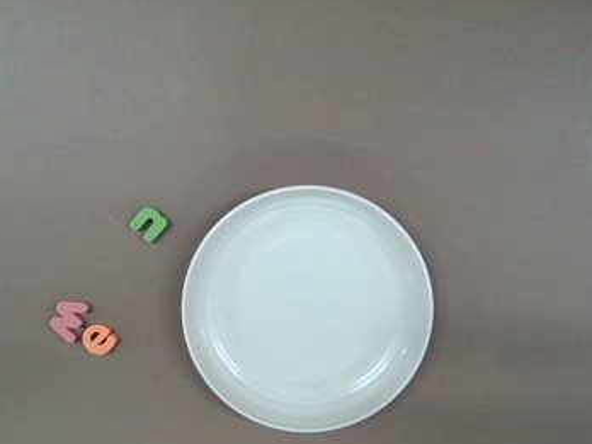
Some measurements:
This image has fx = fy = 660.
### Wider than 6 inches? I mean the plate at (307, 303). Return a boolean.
true

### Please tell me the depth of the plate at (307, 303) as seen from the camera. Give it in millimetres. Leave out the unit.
537

